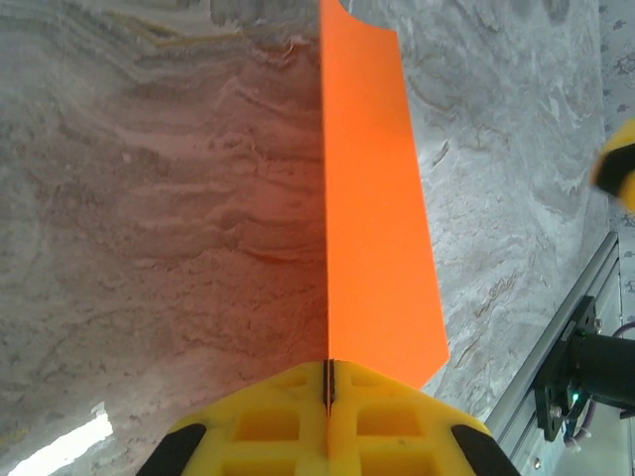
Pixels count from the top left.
Camera distance of pixel (74, 425) in mm? Reply in plain English.

In camera coordinates, pixel (74, 425) has a depth of 102 millimetres.

Camera distance of pixel (283, 343) in mm? Reply in plain English.

In camera coordinates, pixel (283, 343) has a depth of 151 millimetres.

Camera distance of pixel (590, 251) in mm? Reply in plain English.

In camera coordinates, pixel (590, 251) has a depth of 502 millimetres.

Camera distance of pixel (279, 77) in mm? Reply in plain English.

In camera coordinates, pixel (279, 77) has a depth of 147 millimetres.

Camera distance of pixel (569, 393) in mm? Reply in plain English.

In camera coordinates, pixel (569, 393) has a depth of 392 millimetres.

Camera distance of pixel (521, 70) in mm? Reply in plain English.

In camera coordinates, pixel (521, 70) has a depth of 321 millimetres.

Find the distance between pixel (150, 378) and the camera. Measure in mm. Reply in plain English.

As far as I can tell, pixel (150, 378) is 116 millimetres from the camera.

What's the spatial distance between pixel (74, 425) and pixel (590, 251) in mm? Reply in plain English.

Taking depth into account, pixel (74, 425) and pixel (590, 251) are 578 millimetres apart.

